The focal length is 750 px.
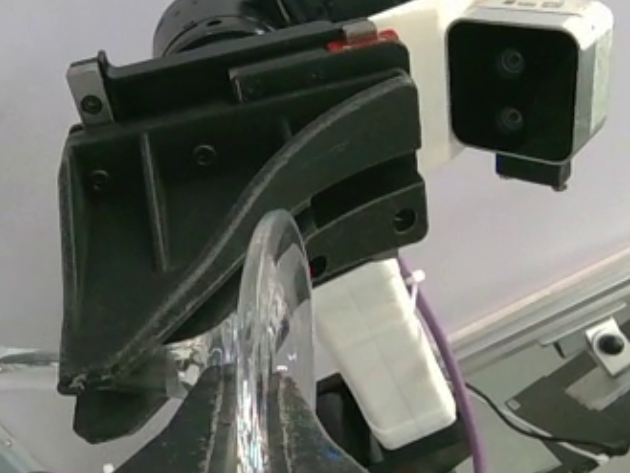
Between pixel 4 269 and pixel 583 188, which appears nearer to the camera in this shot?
pixel 4 269

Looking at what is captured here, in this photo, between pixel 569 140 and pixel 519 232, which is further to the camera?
pixel 519 232

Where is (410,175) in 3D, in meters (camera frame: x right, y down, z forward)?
(0.028, -0.018, 0.228)

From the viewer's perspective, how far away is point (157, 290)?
0.567 ft

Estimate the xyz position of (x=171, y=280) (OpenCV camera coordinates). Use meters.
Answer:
(-0.034, 0.010, 0.175)

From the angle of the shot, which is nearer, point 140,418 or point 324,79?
point 140,418

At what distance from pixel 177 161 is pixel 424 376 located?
290mm

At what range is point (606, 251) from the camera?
85.4 centimetres

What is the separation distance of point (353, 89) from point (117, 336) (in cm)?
9.5

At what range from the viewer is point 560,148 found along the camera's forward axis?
230 mm

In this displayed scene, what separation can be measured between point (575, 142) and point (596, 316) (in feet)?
2.24

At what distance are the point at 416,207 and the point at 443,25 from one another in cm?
5.5

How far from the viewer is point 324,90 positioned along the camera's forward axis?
210 mm

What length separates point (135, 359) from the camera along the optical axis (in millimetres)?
159

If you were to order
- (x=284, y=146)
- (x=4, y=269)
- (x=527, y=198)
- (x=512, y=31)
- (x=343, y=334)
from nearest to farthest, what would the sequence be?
1. (x=284, y=146)
2. (x=512, y=31)
3. (x=343, y=334)
4. (x=4, y=269)
5. (x=527, y=198)

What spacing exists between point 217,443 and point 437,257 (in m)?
0.72

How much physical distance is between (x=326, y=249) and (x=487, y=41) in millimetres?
77

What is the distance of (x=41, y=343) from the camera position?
0.77 meters

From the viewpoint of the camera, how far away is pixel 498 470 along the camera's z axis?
10.890 feet

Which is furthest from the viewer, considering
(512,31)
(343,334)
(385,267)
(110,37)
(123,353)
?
(110,37)

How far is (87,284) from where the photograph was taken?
17.8 cm

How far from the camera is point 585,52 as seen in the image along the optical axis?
21.3 cm

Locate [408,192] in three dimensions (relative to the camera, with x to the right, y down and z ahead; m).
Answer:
(0.027, -0.013, 0.227)
